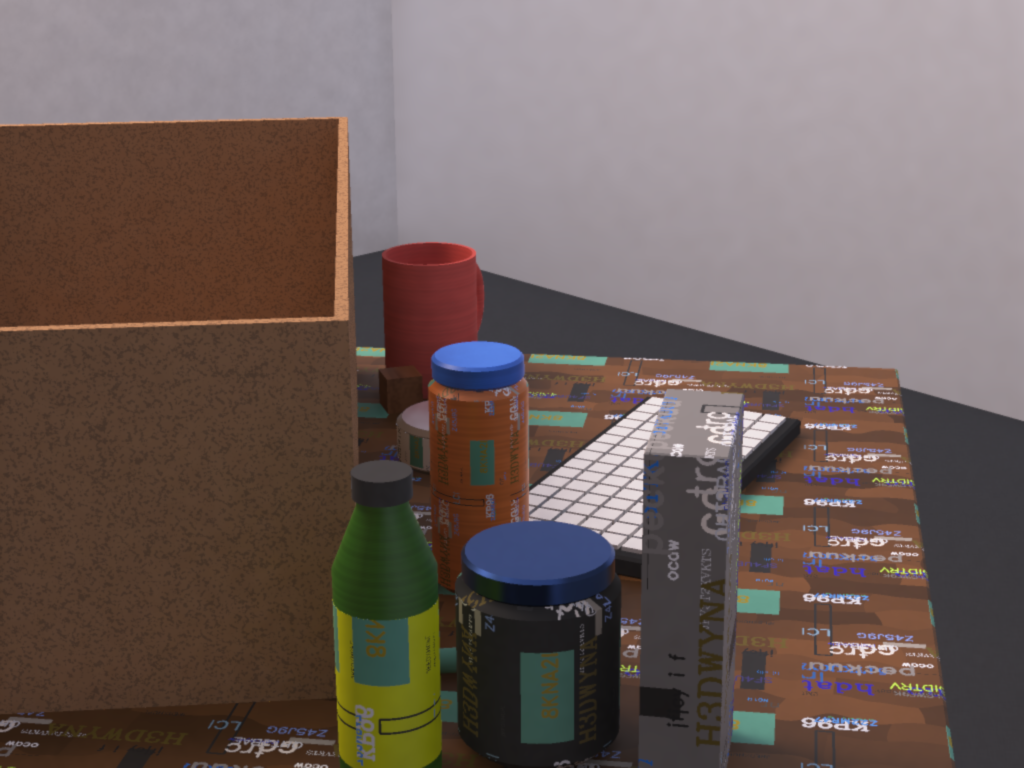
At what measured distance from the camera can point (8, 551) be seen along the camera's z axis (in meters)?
0.967

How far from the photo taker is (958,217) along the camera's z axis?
410.5 cm

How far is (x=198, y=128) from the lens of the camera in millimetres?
1494

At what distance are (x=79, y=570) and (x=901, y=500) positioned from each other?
1.950 feet

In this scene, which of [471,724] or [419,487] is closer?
[471,724]

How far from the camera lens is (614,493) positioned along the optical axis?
1253mm

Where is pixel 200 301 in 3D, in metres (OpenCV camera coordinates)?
(-0.266, -0.070, 1.541)

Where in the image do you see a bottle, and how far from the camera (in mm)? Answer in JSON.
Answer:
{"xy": [386, 628], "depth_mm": 879}

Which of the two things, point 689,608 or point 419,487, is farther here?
point 419,487

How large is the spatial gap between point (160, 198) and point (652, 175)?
3.365 m

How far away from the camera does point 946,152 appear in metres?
4.090

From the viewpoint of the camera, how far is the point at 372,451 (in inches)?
54.37

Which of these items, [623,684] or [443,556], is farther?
[443,556]

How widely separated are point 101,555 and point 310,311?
60.2cm

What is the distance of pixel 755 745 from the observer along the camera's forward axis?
0.958 m

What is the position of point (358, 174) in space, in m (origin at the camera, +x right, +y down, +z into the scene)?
(-0.467, -0.637, 5.490)

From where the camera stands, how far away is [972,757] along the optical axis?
269.8 cm

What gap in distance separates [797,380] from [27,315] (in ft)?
2.152
